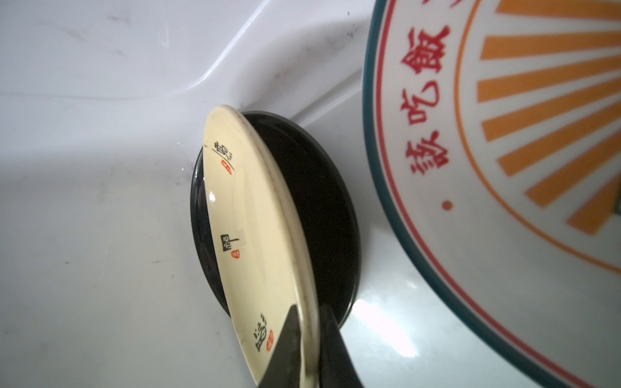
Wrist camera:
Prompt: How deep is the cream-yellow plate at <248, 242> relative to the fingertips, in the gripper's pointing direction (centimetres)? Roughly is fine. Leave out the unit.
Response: 6

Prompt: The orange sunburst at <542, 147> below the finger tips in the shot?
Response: no

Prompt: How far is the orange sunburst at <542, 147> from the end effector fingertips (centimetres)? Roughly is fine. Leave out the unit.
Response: 10

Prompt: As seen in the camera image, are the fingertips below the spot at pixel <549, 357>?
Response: no

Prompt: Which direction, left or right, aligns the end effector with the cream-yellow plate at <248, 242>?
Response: left

